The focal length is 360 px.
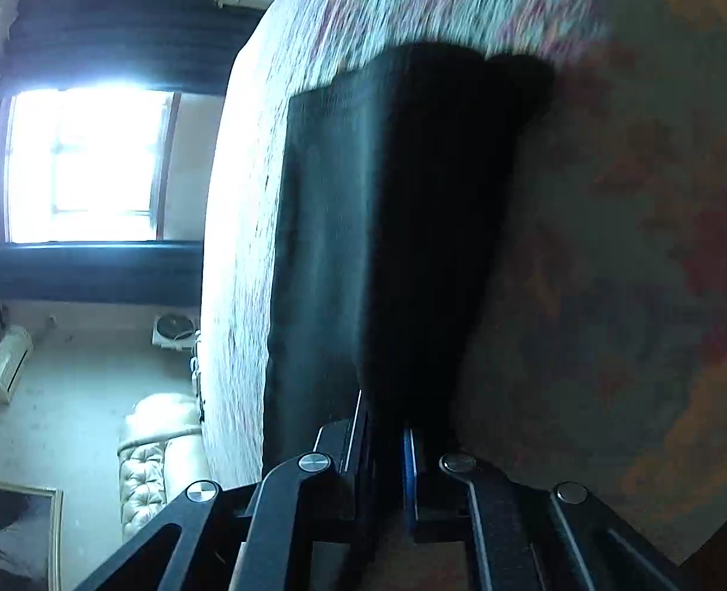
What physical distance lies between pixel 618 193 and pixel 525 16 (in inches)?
2.64

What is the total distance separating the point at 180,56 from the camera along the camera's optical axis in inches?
86.01

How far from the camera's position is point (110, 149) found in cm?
253.6

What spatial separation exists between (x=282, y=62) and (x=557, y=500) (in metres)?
0.453

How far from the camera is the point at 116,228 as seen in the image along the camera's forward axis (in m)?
2.864

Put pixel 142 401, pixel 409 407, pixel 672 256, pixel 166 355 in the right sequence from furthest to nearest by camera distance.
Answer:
pixel 166 355 → pixel 142 401 → pixel 409 407 → pixel 672 256

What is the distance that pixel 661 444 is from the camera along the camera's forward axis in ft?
0.185

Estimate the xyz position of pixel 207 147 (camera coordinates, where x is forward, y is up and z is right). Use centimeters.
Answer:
(276.6, 127.1, -137.4)

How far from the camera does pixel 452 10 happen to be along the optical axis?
0.361ft

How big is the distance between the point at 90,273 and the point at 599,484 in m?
3.670

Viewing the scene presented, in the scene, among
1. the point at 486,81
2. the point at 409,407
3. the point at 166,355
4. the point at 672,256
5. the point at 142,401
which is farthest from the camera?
the point at 166,355

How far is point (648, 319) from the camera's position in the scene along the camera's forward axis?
0.204ft

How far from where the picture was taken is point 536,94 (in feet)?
0.270

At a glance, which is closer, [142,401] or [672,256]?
[672,256]

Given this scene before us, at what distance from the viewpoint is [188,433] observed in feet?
5.841

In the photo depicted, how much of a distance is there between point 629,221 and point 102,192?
375.1 cm

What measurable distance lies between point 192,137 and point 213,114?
273mm

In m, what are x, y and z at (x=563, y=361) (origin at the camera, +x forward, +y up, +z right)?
(0.082, -0.017, 0.051)

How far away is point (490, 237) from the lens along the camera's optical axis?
9.8 centimetres

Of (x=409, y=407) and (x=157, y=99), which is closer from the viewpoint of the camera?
(x=409, y=407)

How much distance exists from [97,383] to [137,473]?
113.1cm

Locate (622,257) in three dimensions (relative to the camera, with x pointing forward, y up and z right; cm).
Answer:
(6.8, 0.9, 5.9)

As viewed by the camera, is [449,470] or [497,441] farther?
[497,441]
